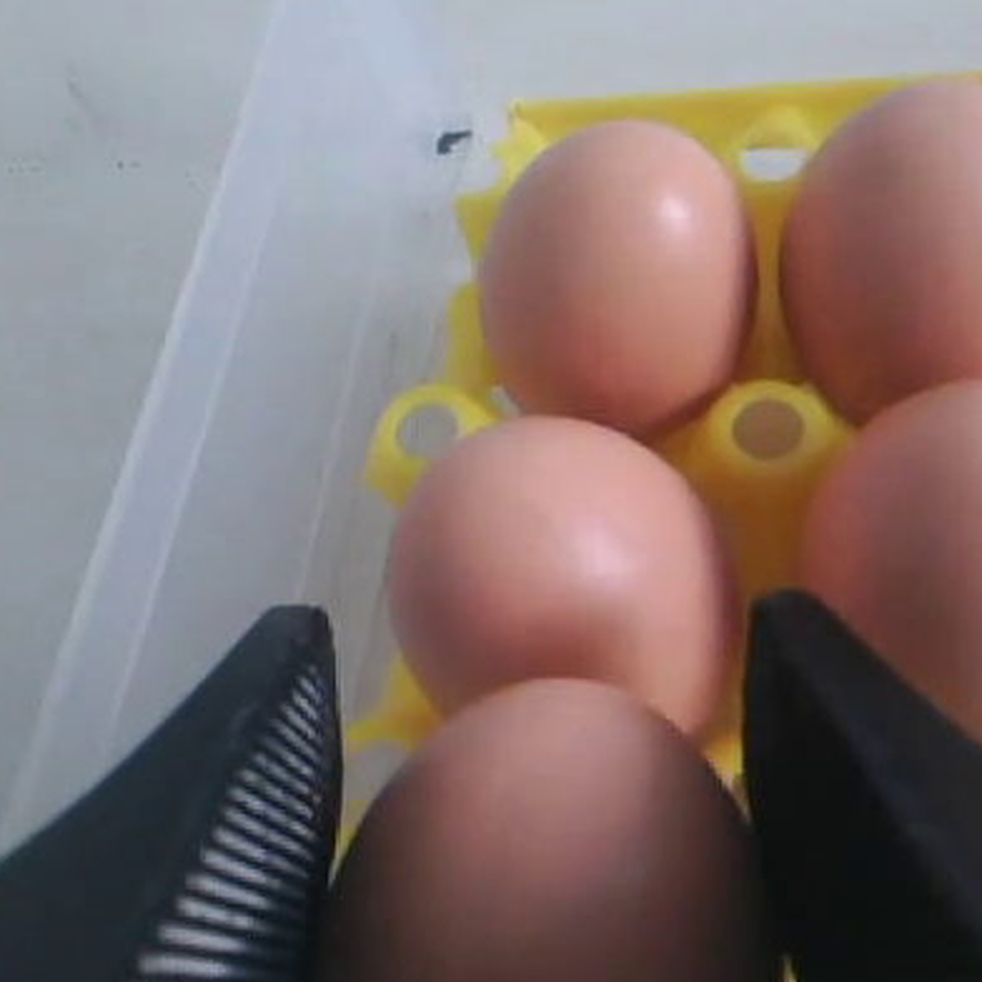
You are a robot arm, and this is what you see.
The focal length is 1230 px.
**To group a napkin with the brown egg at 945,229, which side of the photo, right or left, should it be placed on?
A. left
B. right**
B

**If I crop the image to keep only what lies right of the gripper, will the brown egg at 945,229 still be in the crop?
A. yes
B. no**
A

